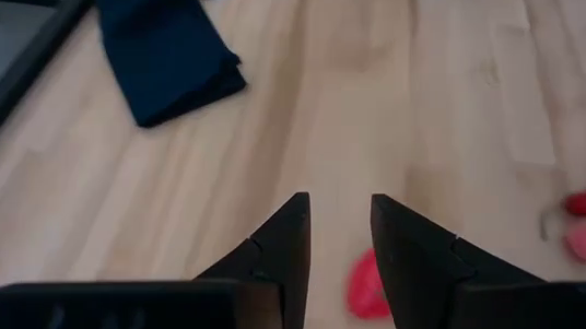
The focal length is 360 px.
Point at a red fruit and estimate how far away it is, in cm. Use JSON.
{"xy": [368, 285], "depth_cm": 22.8}
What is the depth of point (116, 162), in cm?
31.9
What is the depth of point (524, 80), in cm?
37.4
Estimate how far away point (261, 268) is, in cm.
6.2
